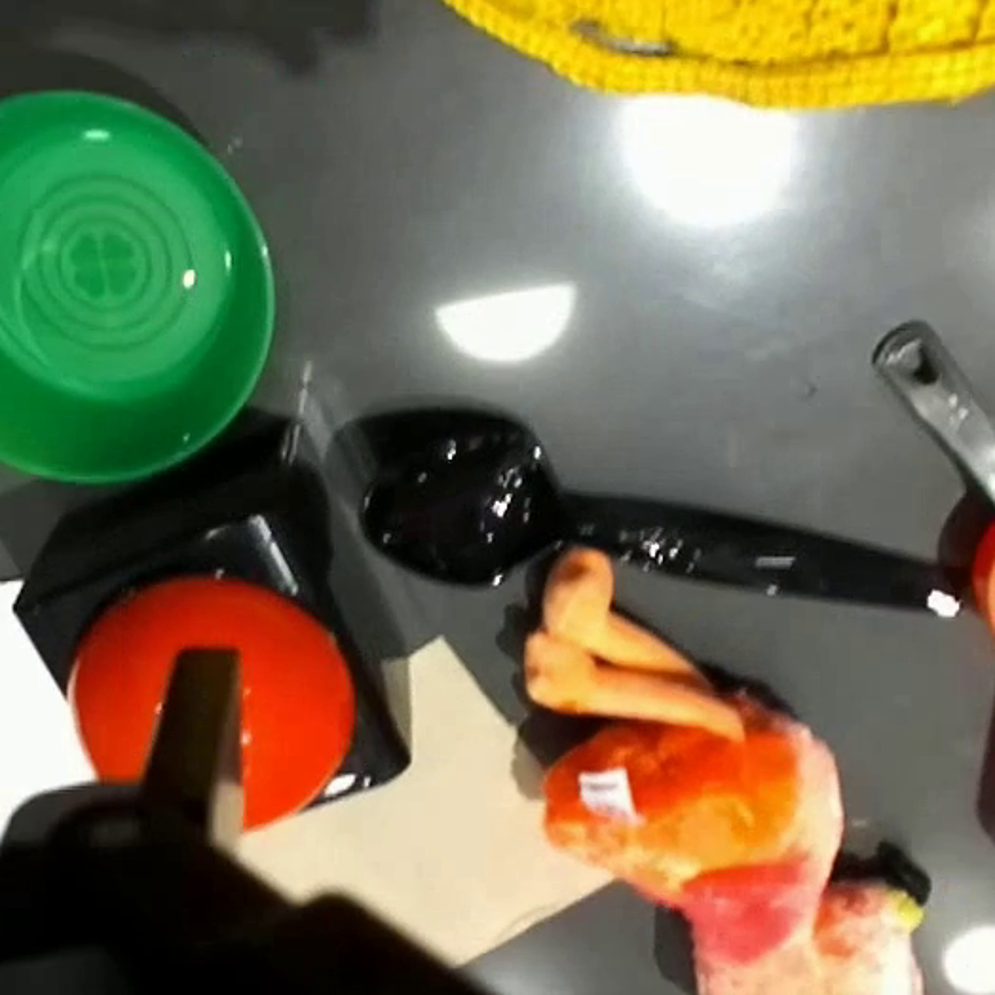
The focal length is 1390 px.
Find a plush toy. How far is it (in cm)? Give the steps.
Pixel: (690, 798)
Edges: (632, 884), (799, 723)
Size in pixels = sqrt((799 - 632)^2 + (884 - 723)^2) = 232 px
True size ≈ 8.1 cm
Depth = focal length * true size / size in pixels = 1390 * 8.1 / 232 = 48.5 cm
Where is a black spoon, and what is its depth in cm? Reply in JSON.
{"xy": [469, 513], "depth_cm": 47.4}
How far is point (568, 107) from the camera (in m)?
0.443
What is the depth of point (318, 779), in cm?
42.5
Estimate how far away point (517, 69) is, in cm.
43.8
